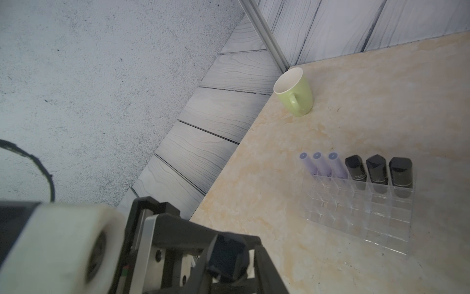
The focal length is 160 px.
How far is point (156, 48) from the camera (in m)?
0.457
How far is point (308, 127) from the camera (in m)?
0.431
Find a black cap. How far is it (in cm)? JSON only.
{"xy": [400, 164], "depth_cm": 19.8}
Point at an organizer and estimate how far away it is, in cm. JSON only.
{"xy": [369, 213], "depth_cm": 26.6}
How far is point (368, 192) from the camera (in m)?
0.280
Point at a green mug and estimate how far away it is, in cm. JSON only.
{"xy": [292, 91], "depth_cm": 40.4}
